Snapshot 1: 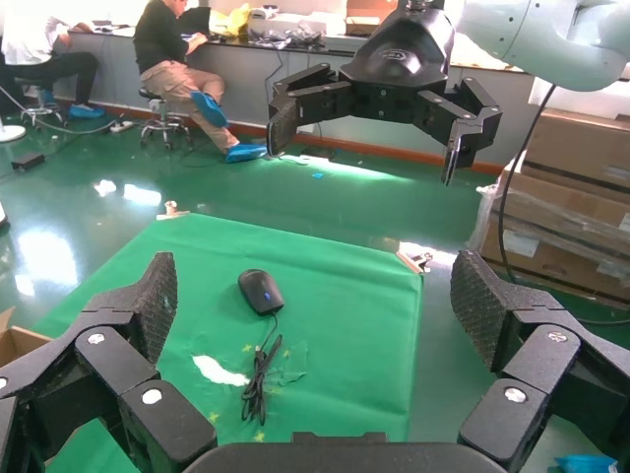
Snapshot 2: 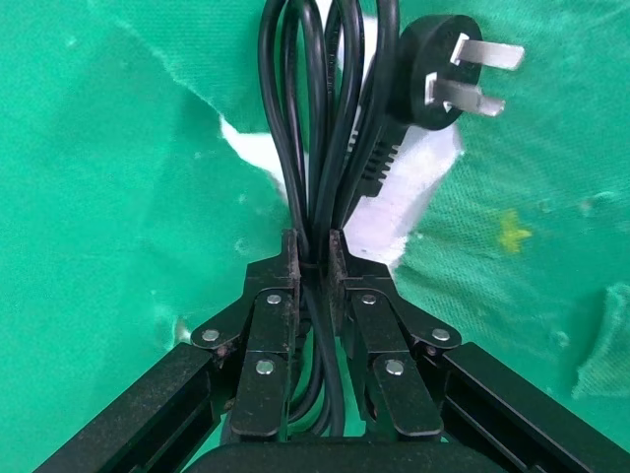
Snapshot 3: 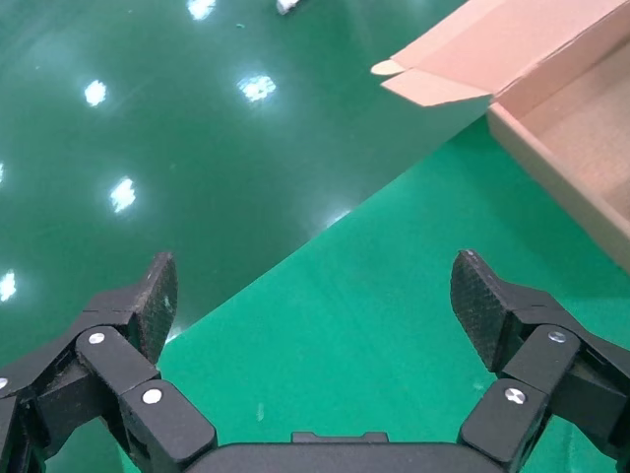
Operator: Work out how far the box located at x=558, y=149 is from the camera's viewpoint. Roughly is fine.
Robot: About 0.4 m from the camera.
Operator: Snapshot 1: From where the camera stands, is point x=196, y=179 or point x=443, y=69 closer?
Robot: Point x=443, y=69 is nearer the lens.
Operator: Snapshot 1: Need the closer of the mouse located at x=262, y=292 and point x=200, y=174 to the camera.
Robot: Should be the mouse located at x=262, y=292.
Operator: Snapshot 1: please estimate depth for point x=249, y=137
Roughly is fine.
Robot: Approximately 2.9 m.
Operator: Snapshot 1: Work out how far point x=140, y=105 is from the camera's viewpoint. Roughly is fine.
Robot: Roughly 3.0 m from the viewpoint.
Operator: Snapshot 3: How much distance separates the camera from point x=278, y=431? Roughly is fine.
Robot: Roughly 0.4 m.
